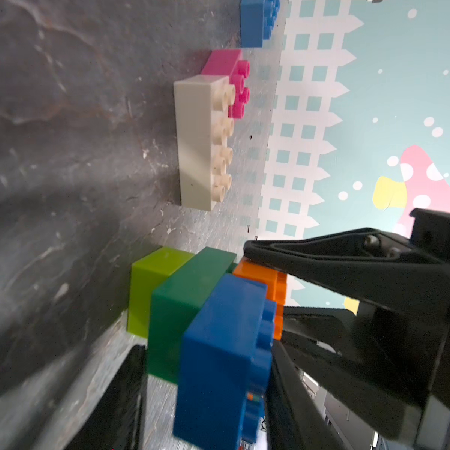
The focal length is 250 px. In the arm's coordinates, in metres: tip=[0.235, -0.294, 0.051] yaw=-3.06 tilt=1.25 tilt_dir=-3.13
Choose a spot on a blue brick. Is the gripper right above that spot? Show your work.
Blue brick: pixel (226, 358)
Going straight down, the gripper lands at: (175, 352)
Error right in the image ≈ -0.009 m (measured parallel to the ground, though from here the point appears right of the landing spot)
Error up in the image ≈ 0.020 m (measured parallel to the ground, though from here the point appears below the landing spot)
Image right, in the arm's axes = (cos(yaw), sin(yaw)) = (cos(-3.06), sin(-3.06)) = (-0.997, -0.082)
Image up, in the arm's axes = (-sin(yaw), cos(yaw)) = (0.082, -0.997)
Move = error right × image right + error up × image up = -0.009 × (-0.997, -0.082) + 0.020 × (0.082, -0.997) = (0.011, -0.019) m
Goal = tip + move = (0.235, -0.294) + (0.011, -0.019) = (0.246, -0.313) m
Distance to move = √(0.011² + (-0.019)²) = 0.022 m
Lined up (within 0.02 m)? 0.022 ≥ 0.02, so no
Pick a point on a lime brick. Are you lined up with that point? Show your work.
Lime brick: pixel (151, 269)
Going straight down, the gripper lands at: (175, 352)
Error right in the image ≈ 0.019 m (measured parallel to the ground, though from here the point appears left of the landing spot)
Error up in the image ≈ 0.019 m
Image right, in the arm's axes = (cos(yaw), sin(yaw)) = (cos(-3.06), sin(-3.06)) = (-0.997, -0.082)
Image up, in the arm's axes = (-sin(yaw), cos(yaw)) = (0.082, -0.997)
Move = error right × image right + error up × image up = 0.019 × (-0.997, -0.082) + 0.019 × (0.082, -0.997) = (-0.017, -0.021) m
Goal = tip + move = (0.235, -0.294) + (-0.017, -0.021) = (0.218, -0.315) m
Distance to move = √((-0.017)² + (-0.021)²) = 0.027 m
Lined up (within 0.02 m)? 0.027 ≥ 0.02, so no
